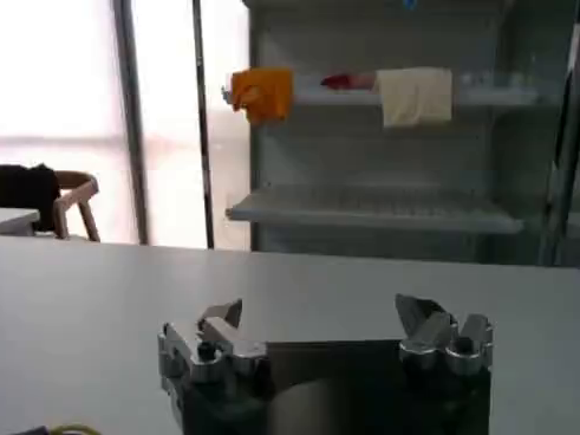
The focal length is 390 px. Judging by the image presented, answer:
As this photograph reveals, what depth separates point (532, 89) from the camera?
1054 mm

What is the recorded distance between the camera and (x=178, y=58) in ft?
5.998

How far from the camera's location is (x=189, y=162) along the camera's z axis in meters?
1.936

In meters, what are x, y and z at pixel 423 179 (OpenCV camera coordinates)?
(0.517, -0.148, 1.488)

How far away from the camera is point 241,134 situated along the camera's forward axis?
1.823m

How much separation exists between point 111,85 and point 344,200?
135.3 cm

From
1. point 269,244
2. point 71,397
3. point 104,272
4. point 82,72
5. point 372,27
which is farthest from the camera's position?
point 82,72

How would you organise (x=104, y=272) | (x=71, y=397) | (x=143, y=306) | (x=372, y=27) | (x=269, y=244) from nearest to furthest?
(x=71, y=397), (x=143, y=306), (x=104, y=272), (x=372, y=27), (x=269, y=244)

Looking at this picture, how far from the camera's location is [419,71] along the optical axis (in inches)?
42.25

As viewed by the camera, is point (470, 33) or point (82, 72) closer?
point (470, 33)

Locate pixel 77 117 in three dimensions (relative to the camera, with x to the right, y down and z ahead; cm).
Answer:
(-107.9, -50.6, 205.3)

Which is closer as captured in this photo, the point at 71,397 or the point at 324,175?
the point at 71,397

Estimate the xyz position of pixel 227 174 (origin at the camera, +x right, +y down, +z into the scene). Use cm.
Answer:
(-29.5, -20.3, 188.7)

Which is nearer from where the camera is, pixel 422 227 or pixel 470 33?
pixel 422 227

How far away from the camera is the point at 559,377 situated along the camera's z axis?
0.350 meters

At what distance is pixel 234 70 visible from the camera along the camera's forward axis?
1756mm

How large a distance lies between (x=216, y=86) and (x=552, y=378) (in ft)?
5.669

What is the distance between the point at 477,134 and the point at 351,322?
47.52 inches

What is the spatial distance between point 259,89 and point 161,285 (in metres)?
0.754

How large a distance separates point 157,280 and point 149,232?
1.594m

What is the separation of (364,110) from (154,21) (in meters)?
1.078

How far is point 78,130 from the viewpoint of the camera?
81.54 inches

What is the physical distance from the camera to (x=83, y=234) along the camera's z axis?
2135 millimetres
